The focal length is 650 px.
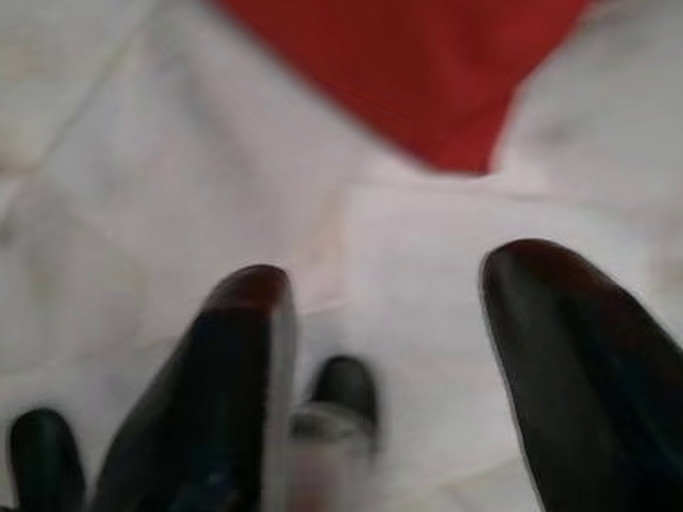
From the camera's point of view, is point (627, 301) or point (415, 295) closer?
point (627, 301)

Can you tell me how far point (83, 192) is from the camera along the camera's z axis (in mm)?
678

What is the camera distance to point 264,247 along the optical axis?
656 millimetres

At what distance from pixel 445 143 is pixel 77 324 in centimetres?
41.8

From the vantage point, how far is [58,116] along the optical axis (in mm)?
710

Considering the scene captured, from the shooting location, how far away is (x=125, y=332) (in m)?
0.66

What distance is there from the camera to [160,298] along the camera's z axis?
25.97 inches

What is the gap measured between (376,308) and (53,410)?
1.157ft

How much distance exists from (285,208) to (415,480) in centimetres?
30.1

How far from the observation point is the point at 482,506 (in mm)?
645

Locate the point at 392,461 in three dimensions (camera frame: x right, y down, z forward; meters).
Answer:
(0.050, 0.205, 0.647)

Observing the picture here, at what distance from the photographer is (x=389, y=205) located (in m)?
0.65

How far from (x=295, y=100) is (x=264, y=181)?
0.09 meters

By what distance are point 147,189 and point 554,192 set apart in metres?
0.41

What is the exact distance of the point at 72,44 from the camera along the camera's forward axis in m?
0.74

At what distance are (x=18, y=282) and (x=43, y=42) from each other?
292 millimetres

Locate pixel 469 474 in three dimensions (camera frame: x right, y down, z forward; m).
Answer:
(0.125, 0.216, 0.645)

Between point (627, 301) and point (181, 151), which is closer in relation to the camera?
point (627, 301)

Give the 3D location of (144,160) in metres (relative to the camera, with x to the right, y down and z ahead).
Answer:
(-0.210, -0.101, 0.674)

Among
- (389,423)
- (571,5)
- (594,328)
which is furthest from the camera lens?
(389,423)

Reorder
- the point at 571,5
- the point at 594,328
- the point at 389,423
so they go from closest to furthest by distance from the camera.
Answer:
the point at 594,328
the point at 571,5
the point at 389,423

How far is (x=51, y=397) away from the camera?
66.2 cm

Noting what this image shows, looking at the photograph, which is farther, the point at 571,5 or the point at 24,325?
the point at 24,325
